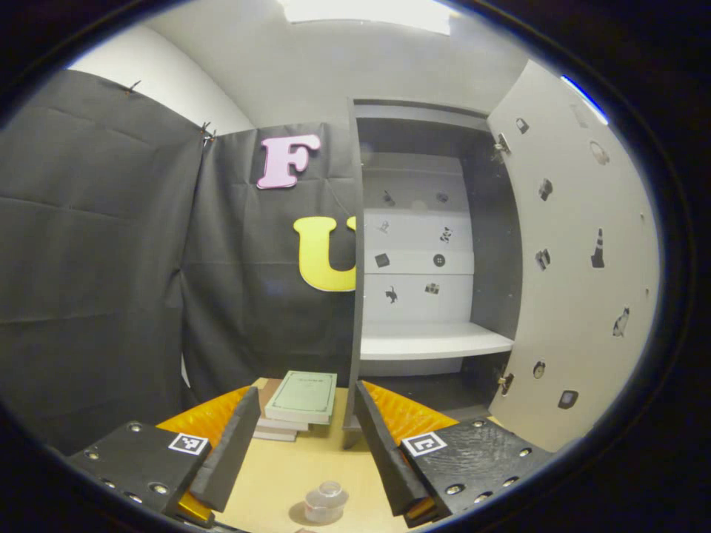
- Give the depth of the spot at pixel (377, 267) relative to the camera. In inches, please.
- Looks like 29.7 in.
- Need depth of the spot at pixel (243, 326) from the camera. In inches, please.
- Its depth is about 36.3 in.
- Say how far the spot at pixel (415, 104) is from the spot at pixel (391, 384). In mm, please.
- Around 922 mm, point to point.
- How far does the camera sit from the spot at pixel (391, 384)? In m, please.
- The camera is 0.656 m from the spot at pixel (391, 384).
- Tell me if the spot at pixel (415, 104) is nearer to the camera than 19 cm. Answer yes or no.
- No
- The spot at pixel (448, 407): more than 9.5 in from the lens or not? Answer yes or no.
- Yes
